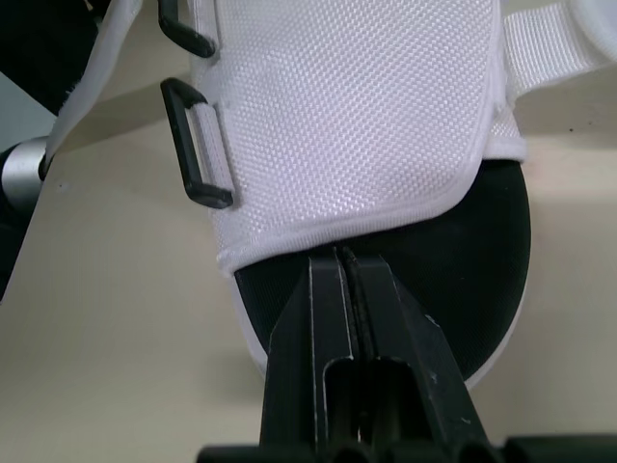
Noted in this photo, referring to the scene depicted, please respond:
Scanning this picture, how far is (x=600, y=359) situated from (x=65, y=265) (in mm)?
178

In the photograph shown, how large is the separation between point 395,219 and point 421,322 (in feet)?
0.112

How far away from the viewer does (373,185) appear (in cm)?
9.3

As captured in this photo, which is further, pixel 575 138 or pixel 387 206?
pixel 575 138

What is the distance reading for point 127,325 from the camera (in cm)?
12.2

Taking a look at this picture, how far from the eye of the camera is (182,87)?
0.104m

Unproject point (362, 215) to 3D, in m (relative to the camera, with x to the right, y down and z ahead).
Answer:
(0.013, -0.005, 0.093)

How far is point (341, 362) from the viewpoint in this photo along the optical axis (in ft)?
0.198

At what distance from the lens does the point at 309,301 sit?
7.5 centimetres

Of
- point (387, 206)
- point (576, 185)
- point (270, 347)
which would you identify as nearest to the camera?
point (270, 347)

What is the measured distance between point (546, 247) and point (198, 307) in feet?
0.390

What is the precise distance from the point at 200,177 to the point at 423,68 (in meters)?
0.066

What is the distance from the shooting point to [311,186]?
3.67 inches

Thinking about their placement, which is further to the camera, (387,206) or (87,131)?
(87,131)

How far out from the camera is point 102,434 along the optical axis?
0.353 ft

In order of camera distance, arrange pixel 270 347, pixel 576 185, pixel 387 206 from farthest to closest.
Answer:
pixel 576 185
pixel 387 206
pixel 270 347

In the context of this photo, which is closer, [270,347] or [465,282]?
[270,347]

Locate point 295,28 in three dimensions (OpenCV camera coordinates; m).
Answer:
(-0.004, -0.056, 0.101)

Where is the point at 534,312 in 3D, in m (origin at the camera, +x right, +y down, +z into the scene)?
(0.070, 0.024, 0.116)

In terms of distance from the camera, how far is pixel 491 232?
0.358 ft

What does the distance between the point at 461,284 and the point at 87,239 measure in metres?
0.129

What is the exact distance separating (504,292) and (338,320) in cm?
6.3

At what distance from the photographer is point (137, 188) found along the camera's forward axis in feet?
0.480
